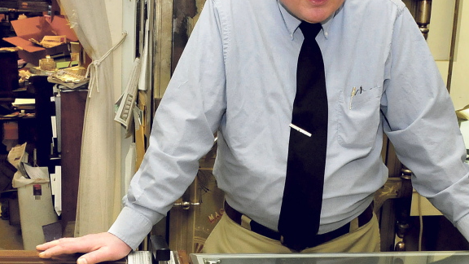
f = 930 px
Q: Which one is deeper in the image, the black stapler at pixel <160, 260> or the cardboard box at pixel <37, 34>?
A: The more distant is the cardboard box.
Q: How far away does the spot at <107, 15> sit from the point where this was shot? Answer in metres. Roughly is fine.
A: I'd say 2.8 metres.
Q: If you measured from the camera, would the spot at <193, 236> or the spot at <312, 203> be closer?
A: the spot at <312, 203>
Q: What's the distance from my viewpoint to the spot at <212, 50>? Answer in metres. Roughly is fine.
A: That's 1.6 metres.
